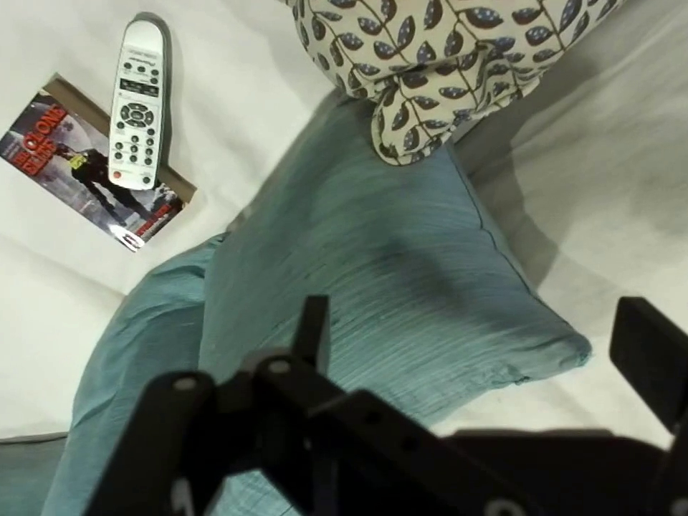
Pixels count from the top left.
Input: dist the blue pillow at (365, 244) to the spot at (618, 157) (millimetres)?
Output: Somewhere around 192 millimetres.
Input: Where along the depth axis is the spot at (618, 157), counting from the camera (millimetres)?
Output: About 365 millimetres from the camera.
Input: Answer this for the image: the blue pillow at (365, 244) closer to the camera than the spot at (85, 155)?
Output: yes
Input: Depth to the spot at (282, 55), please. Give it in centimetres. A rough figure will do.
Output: I'd say 51 centimetres.
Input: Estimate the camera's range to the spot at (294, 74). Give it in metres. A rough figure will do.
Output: Roughly 0.52 metres.
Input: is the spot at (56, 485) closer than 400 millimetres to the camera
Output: no
